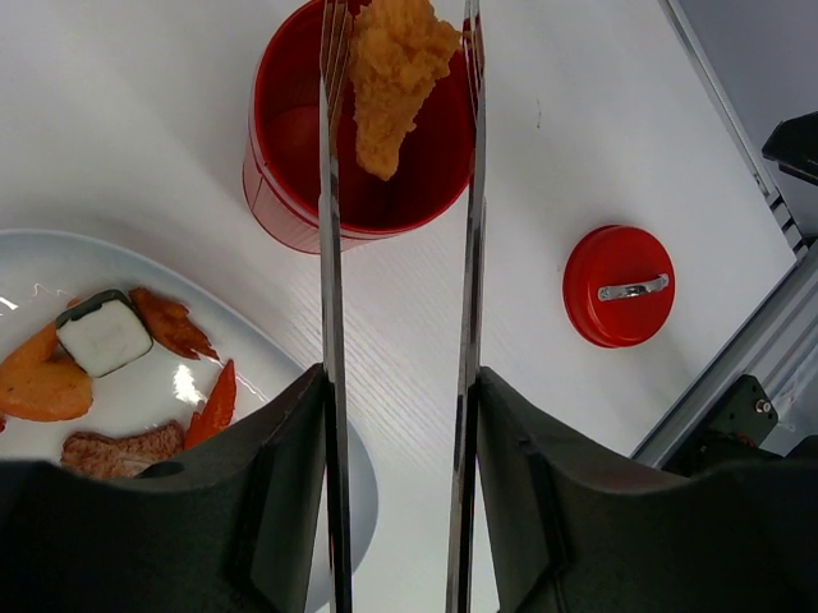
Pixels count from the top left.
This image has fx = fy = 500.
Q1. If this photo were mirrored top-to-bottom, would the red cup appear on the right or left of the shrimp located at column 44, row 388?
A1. Right

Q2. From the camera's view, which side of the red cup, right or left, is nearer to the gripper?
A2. Right

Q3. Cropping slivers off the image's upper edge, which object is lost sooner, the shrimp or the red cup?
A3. The red cup

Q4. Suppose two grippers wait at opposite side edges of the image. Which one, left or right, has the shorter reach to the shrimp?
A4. Left

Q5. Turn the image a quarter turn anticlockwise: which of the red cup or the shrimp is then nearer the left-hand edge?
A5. The red cup

